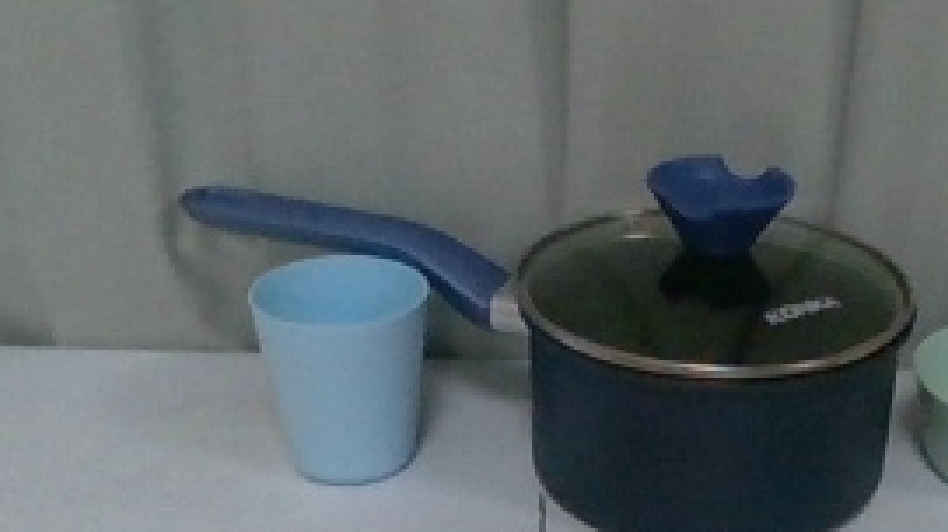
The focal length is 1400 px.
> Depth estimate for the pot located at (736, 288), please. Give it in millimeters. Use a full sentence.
The z-distance from the camera to the pot located at (736, 288) is 581 mm.
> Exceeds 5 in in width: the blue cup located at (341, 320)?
no
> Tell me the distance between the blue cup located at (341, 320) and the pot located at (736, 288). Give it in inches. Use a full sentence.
A straight line from the blue cup located at (341, 320) to the pot located at (736, 288) would be 7.2 in long.
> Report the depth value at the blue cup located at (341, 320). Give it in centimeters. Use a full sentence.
Relative to the camera, the blue cup located at (341, 320) sits at a depth of 63.5 cm.
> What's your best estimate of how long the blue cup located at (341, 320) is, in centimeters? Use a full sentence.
At full length, the blue cup located at (341, 320) measures close to 10.2 cm.
